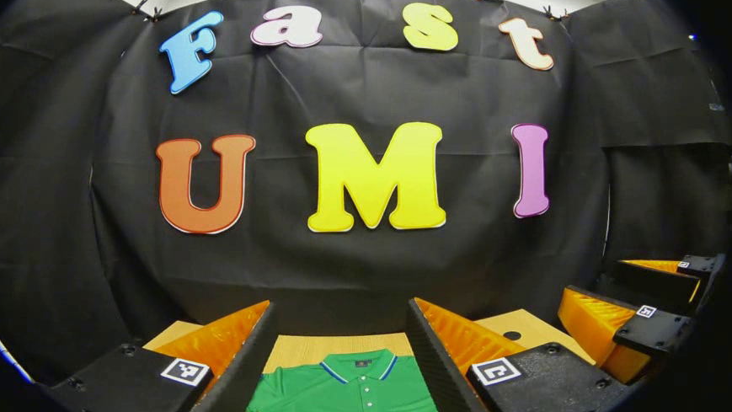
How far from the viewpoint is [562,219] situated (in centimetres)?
65.9

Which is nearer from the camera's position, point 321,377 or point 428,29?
point 321,377

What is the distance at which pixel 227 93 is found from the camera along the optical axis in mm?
626

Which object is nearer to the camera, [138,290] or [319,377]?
[319,377]

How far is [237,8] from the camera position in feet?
2.025

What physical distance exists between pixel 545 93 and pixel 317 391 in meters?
1.069

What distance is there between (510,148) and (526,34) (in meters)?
0.560

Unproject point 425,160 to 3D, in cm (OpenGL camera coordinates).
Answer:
(15.1, 12.8, -65.6)

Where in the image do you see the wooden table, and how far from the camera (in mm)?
(308, 349), 564 mm

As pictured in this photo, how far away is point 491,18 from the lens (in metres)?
0.691

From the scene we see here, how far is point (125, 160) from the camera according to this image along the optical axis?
55.6 cm

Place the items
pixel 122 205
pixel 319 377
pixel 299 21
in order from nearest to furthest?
pixel 319 377 → pixel 122 205 → pixel 299 21

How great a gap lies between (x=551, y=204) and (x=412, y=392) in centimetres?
66.4

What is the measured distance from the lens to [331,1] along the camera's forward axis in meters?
0.649

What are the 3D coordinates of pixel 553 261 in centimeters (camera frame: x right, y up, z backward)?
(57.7, -19.8, -66.4)

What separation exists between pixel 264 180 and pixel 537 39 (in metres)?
1.084

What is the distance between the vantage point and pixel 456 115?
676mm

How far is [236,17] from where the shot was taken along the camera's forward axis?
2.038 ft
